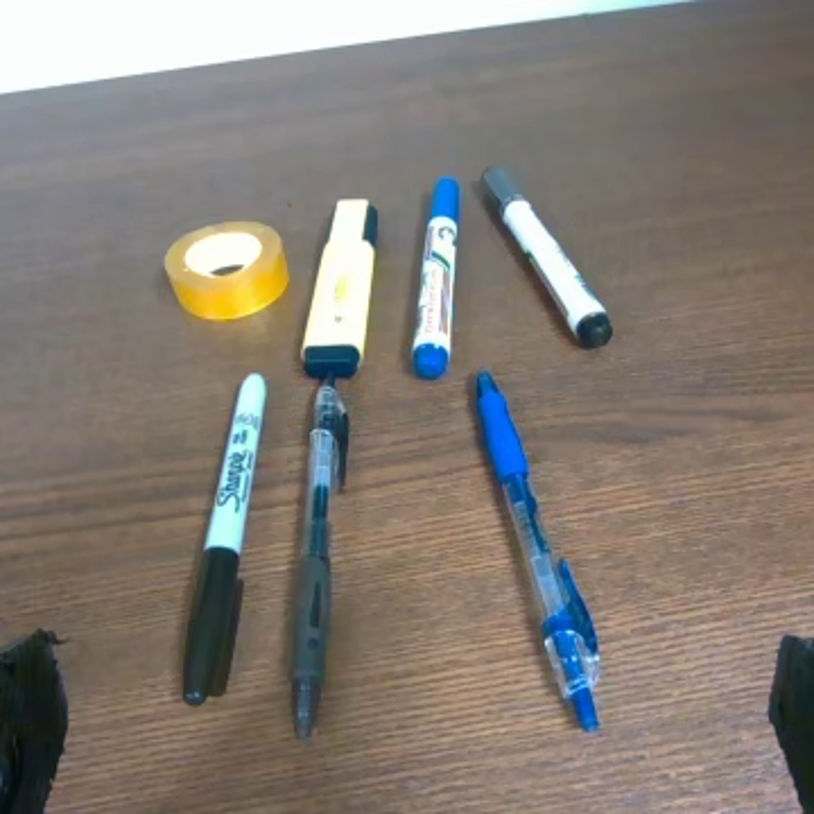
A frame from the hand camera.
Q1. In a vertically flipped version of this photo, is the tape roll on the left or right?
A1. left

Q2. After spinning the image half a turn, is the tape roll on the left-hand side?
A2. no

